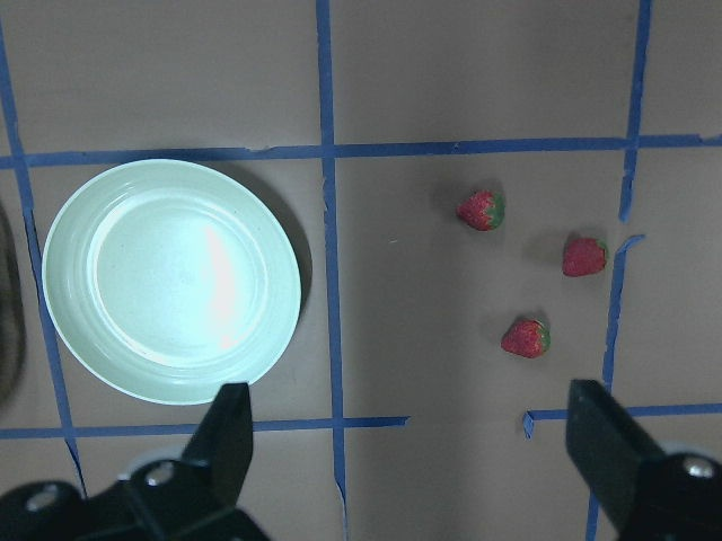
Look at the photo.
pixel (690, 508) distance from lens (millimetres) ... 90
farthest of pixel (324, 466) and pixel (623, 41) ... pixel (324, 466)
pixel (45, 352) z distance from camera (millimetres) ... 449
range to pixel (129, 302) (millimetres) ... 434
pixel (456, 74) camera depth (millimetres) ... 403
